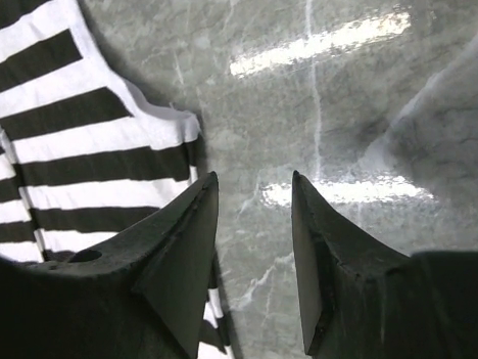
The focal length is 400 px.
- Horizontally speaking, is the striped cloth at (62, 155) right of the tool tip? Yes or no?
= No.
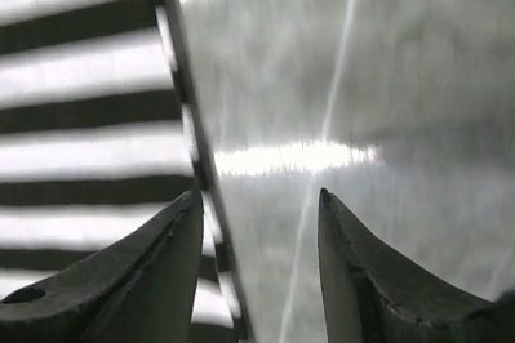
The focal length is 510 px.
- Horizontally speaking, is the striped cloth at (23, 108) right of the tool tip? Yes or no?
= No.
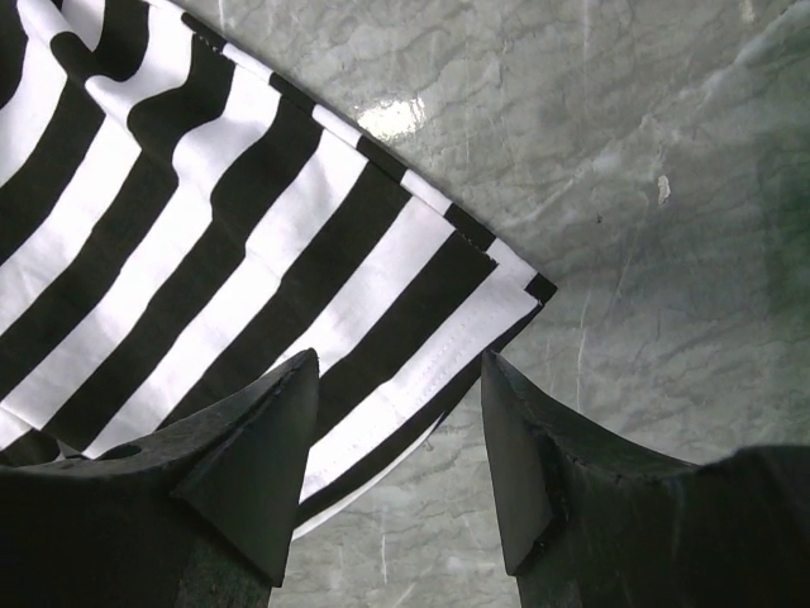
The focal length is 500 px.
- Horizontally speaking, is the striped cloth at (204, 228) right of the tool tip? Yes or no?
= No.
